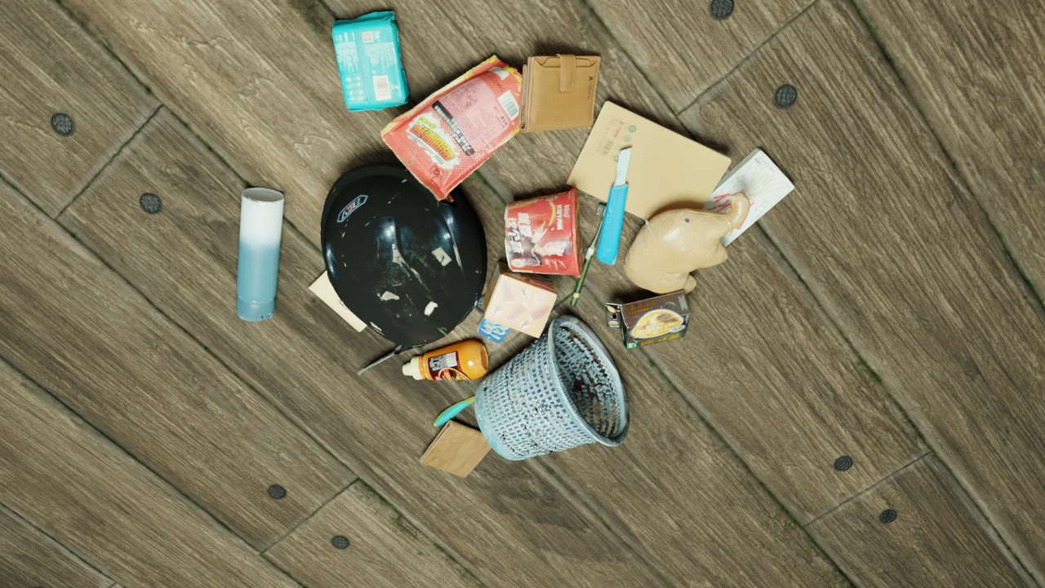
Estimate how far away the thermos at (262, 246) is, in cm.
120.4
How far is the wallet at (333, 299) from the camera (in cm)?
125.3
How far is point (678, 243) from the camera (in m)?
1.104
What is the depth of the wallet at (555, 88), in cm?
107.5
